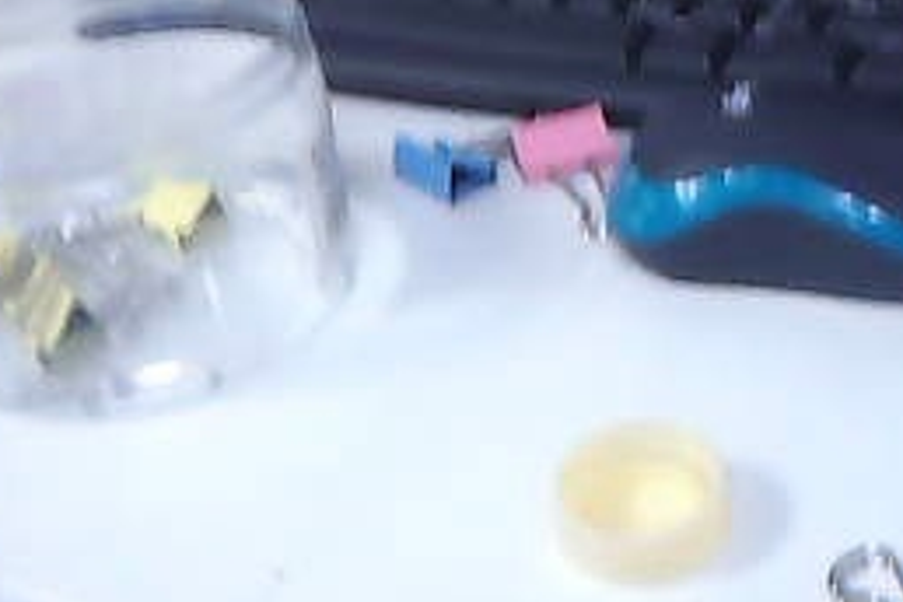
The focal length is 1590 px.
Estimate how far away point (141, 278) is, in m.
0.330
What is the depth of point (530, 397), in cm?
33.5
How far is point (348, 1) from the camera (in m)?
0.472
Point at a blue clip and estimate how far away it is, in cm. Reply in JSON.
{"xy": [442, 169], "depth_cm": 40.6}
